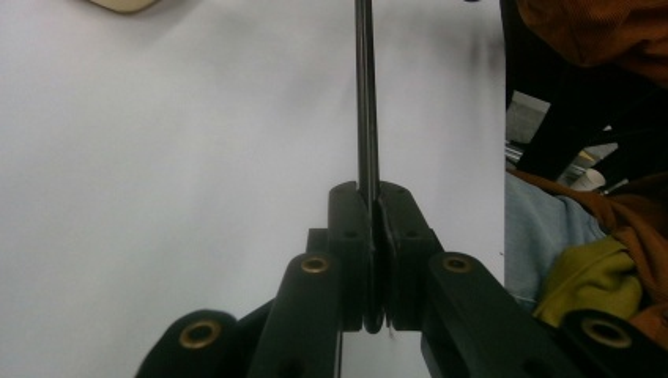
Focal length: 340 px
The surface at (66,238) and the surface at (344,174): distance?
Roughly 156mm
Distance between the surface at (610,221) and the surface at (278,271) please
Roughly 345mm
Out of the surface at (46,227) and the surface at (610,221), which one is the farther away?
The surface at (610,221)
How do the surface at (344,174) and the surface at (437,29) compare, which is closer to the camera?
The surface at (344,174)
